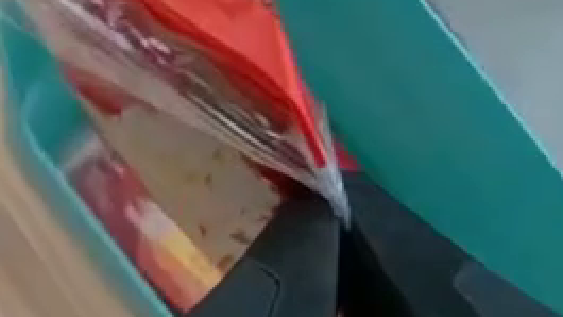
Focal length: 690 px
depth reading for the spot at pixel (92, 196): 31.3 cm
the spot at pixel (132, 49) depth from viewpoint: 9.9 cm
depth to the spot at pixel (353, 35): 37.7 cm
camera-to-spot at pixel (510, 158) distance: 35.9 cm
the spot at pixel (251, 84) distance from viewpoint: 9.5 cm
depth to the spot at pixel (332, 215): 8.8 cm
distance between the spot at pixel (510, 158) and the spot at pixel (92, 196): 20.9 cm
